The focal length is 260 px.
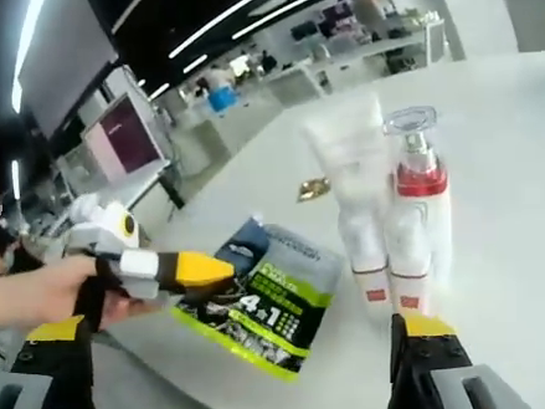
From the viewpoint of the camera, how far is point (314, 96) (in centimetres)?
197.8

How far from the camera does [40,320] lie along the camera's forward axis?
0.167 metres

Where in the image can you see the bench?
(541,229)

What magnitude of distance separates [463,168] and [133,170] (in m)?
0.850

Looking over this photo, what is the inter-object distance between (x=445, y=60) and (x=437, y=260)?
1.966 metres

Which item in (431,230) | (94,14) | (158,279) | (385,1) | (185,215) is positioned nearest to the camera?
(431,230)

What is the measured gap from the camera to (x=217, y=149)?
339.2 centimetres

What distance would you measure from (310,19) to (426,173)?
484.3cm

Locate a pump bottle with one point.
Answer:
[416, 214]

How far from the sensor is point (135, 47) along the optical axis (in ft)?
11.225

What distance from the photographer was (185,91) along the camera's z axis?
4.385m

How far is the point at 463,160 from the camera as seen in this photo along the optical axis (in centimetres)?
33.2

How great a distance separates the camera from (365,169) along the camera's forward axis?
17.9 centimetres

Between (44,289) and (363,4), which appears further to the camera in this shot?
(363,4)

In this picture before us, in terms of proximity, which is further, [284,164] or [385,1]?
[385,1]

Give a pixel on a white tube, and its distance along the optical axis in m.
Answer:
(353, 192), 0.190 m

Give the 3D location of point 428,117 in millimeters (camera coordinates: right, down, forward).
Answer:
(99, -53, 137)

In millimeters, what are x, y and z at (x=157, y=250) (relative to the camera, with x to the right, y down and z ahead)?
(-276, 112, 584)

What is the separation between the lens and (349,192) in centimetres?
19.2

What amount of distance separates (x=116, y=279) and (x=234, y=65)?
15.879 ft
